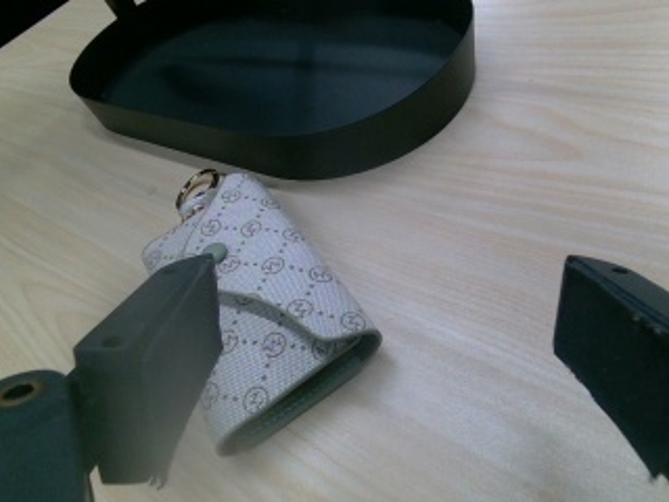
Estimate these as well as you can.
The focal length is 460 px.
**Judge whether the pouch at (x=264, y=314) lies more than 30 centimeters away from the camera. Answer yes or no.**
No.

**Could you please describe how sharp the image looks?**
Slightly soft and grainy.

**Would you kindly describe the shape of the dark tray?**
It has an elongated shape with rounded ends and a raised rim.

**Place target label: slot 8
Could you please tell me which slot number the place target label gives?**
The label gives slot 8.

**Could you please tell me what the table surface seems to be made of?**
It seems to be made of light-coloured wood or a wood-effect material.

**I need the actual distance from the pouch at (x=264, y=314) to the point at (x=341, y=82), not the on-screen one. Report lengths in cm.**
About 16.6 centimeters.

